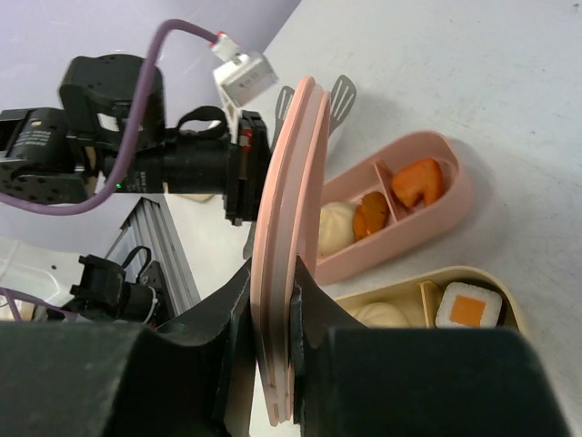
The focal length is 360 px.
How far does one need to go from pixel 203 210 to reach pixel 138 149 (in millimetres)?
352

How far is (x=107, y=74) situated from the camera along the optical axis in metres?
0.26

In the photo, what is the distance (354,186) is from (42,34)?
0.61 metres

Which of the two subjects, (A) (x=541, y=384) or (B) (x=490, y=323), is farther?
(B) (x=490, y=323)

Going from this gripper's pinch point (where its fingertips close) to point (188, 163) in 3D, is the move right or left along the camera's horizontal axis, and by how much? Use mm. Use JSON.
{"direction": "left", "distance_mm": 86}

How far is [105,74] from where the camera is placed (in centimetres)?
25.4

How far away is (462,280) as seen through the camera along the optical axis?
27.9 centimetres

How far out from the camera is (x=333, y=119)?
46.7 cm

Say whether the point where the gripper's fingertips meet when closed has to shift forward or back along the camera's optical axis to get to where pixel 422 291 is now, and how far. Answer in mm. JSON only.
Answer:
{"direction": "forward", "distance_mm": 132}

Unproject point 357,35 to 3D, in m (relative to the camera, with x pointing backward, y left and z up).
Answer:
(-0.533, -0.100, 0.283)

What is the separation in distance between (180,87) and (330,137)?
41.9 cm

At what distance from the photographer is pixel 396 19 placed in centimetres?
48.8

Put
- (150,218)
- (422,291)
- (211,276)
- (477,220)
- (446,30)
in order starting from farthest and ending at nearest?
(150,218)
(211,276)
(446,30)
(477,220)
(422,291)

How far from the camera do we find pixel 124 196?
2.692 feet

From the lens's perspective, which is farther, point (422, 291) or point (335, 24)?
point (335, 24)

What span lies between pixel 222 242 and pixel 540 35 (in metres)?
0.46

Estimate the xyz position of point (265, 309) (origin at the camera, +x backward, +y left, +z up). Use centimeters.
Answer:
(-9.8, 0.7, -2.3)

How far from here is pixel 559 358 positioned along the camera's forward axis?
0.24 meters

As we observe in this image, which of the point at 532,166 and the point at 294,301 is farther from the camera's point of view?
the point at 532,166

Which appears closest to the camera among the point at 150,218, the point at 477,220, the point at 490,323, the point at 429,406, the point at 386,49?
the point at 429,406

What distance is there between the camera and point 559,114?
0.30 metres

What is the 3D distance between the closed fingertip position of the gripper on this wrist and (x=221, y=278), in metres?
0.39

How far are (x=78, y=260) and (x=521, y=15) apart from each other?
0.61 meters

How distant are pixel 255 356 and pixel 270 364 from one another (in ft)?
0.04

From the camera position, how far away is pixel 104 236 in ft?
2.77

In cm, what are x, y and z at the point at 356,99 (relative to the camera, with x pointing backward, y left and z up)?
(-48.0, -8.8, 16.8)

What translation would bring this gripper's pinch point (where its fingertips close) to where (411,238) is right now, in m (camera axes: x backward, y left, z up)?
(-0.168, -0.114, 0.003)
